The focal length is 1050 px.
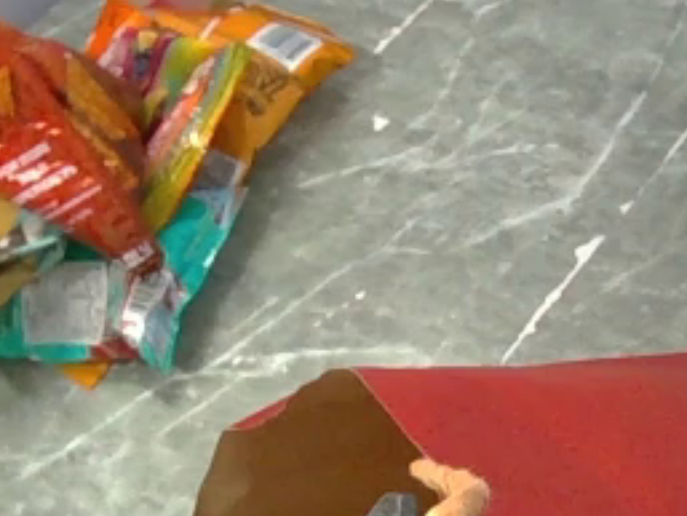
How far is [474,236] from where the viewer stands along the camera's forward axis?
63.3 cm

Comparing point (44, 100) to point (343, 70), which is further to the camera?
point (343, 70)

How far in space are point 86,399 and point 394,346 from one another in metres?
0.19

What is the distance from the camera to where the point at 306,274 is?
2.144ft

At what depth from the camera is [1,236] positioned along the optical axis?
640 mm

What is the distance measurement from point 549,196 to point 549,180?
12 millimetres

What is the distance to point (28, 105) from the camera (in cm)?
59.5

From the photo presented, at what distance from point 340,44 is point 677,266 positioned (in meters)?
0.27

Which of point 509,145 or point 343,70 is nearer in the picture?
point 509,145

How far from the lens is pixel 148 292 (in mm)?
622

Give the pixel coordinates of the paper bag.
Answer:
(664, 485)

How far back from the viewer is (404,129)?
69.9cm

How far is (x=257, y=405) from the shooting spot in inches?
23.91

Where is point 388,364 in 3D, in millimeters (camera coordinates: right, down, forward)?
(27, 62, 608)

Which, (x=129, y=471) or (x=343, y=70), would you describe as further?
(x=343, y=70)

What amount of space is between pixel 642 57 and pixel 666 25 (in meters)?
0.03

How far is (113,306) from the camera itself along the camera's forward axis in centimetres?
63.2

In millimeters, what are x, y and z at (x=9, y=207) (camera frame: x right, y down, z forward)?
(-195, -28, 654)
